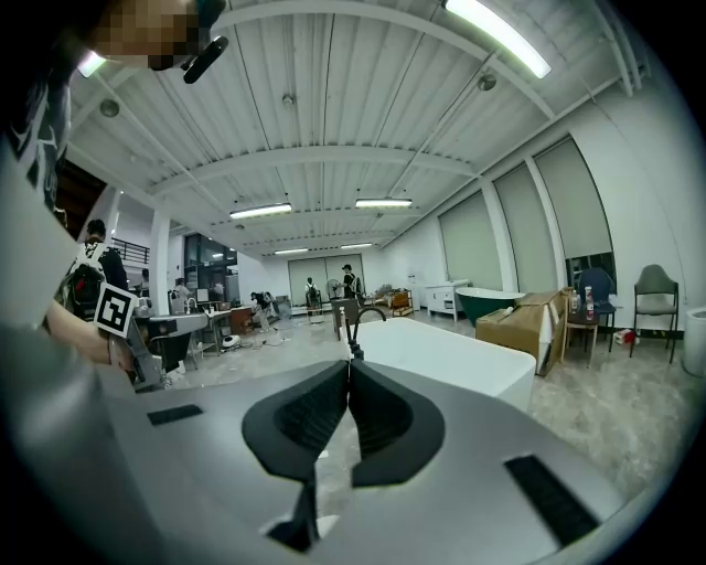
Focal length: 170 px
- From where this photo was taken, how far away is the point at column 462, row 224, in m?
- 3.223 meters
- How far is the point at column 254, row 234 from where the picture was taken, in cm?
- 431.0 centimeters
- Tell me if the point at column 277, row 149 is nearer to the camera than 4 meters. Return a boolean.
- true
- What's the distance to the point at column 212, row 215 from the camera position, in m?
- 2.870 meters
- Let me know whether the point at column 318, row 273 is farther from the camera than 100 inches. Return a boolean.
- true
